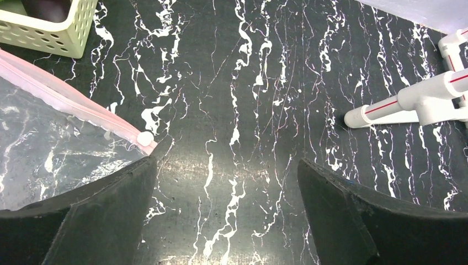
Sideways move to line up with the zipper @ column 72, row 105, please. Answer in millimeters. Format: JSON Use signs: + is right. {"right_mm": -153}
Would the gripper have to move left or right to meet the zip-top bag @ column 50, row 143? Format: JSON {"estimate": "left"}
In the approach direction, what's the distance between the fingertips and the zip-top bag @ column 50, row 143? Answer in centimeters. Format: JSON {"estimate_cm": 9.3}
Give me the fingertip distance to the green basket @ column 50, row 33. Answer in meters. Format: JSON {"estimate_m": 0.254}
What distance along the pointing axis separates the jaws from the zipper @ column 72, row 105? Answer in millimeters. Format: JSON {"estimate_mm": 90}
